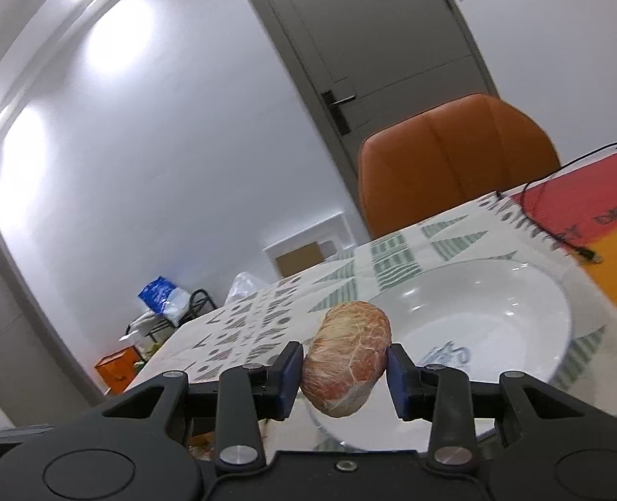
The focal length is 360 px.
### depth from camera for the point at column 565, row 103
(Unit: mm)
It's roughly 921mm from the lens.

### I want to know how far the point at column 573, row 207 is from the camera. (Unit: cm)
36.5cm, roughly.

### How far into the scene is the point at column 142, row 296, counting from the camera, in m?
Its depth is about 1.896m.

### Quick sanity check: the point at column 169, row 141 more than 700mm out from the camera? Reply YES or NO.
YES

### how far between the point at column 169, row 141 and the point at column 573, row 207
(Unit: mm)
About 1876mm, straight-line.

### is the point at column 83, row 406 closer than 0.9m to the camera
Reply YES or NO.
NO

